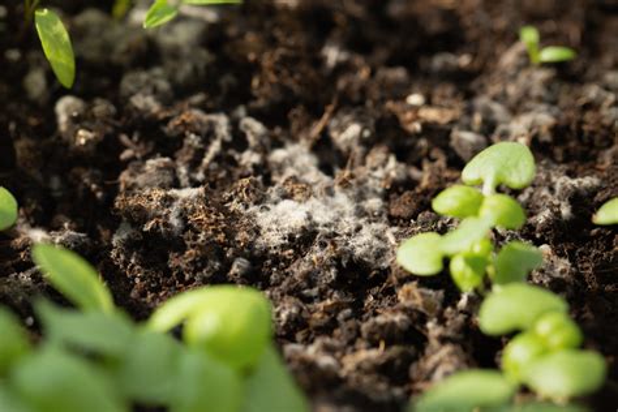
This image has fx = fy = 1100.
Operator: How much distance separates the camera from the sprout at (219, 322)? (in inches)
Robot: 4.3 inches from the camera.
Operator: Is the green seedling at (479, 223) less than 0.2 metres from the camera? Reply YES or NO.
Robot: YES.
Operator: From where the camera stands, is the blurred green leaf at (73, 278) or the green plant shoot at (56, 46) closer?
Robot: The blurred green leaf sits closer.
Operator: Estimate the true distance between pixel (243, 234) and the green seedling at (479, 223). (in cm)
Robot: Best guess: 3.5 centimetres.
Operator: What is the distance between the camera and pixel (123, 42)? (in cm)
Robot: It's 17.5 centimetres away.
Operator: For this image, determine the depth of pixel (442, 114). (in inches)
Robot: Around 6.8 inches.
